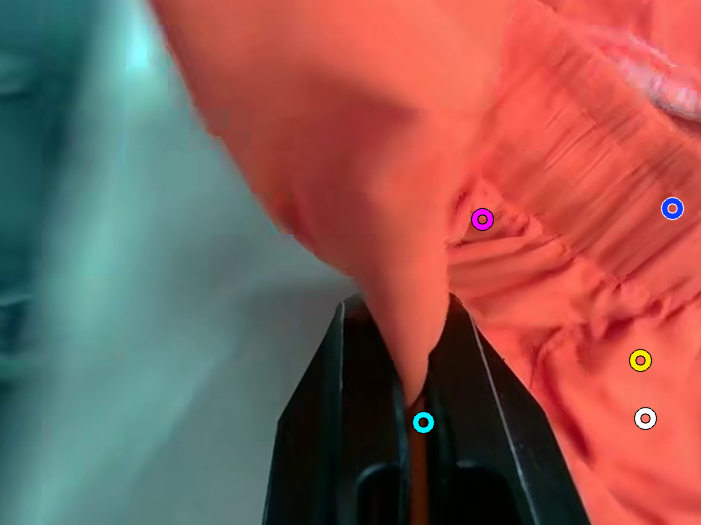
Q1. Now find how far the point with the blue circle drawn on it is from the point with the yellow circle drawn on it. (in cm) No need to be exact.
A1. 3 cm

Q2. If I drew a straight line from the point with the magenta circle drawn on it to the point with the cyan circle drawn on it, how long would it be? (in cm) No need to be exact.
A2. 4 cm

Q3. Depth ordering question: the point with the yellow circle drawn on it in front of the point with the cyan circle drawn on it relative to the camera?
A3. no

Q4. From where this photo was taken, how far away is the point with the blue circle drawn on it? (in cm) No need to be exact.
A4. 10 cm

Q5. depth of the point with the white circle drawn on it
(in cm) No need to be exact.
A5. 10 cm

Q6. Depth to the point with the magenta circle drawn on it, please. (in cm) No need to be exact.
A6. 9 cm

